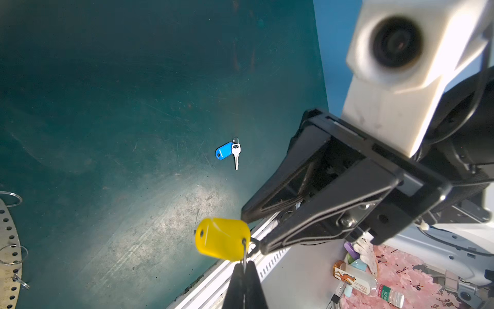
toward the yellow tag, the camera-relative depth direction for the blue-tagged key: closer
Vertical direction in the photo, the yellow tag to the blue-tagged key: up.
